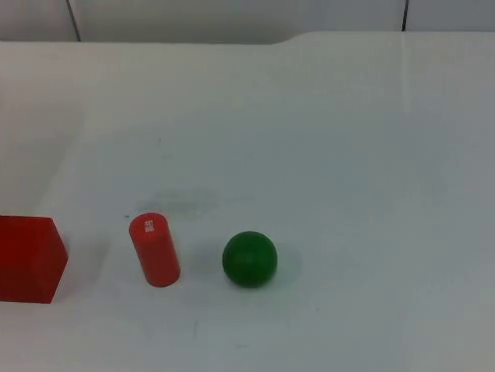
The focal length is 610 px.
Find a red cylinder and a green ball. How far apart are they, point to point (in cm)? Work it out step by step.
Red cylinder: pixel (155, 249), depth ≈ 45.2 cm
Green ball: pixel (249, 258), depth ≈ 45.9 cm
Difference in the image plane ≈ 7.0 cm
Depth difference = 45.9 − 45.2 = 0.7 cm
Straight-line distance = √(difference in the image plane² + depth difference²) = √(7.0² + 0.7²) = 7.0 cm
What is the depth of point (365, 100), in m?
0.636
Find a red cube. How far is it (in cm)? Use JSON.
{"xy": [18, 258], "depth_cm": 44.8}
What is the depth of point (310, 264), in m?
0.495
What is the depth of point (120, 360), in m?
0.444
